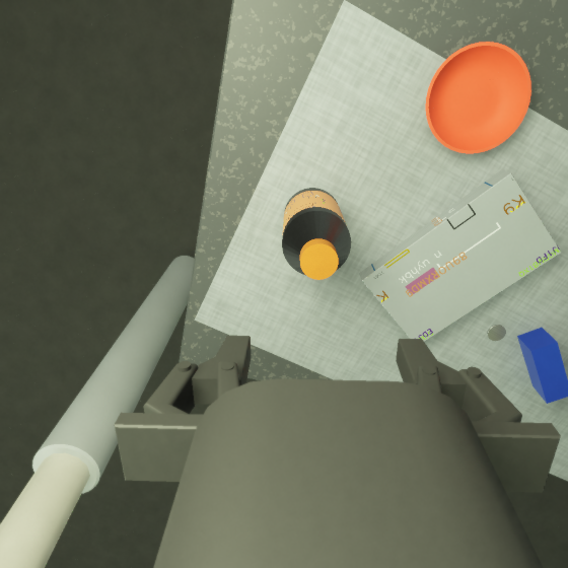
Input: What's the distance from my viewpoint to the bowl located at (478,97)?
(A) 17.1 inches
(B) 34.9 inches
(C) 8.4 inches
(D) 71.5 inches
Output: (A) 17.1 inches
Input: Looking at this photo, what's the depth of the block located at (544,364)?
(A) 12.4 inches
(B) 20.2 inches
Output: (B) 20.2 inches
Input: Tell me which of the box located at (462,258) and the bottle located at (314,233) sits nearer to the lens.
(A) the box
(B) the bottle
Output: (B) the bottle
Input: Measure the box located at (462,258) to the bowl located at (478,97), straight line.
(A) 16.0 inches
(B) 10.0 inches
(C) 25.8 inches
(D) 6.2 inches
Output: (D) 6.2 inches
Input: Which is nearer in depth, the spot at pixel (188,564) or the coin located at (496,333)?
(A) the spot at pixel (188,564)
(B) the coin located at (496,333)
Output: (A) the spot at pixel (188,564)
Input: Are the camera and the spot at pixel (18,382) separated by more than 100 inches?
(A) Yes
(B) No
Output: (B) No
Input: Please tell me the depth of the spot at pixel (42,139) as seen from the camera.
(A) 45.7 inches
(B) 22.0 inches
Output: (A) 45.7 inches
